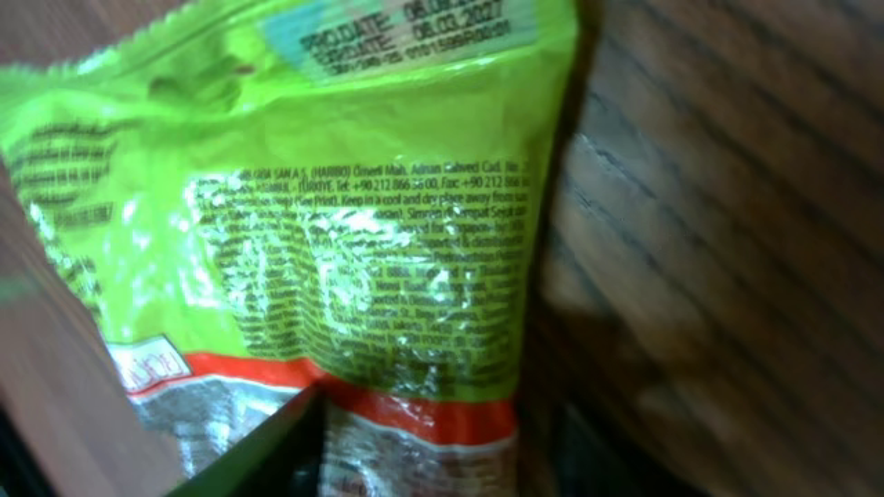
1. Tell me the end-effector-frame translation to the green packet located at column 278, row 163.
left by 2.9 cm, up by 5.1 cm, forward by 0.8 cm
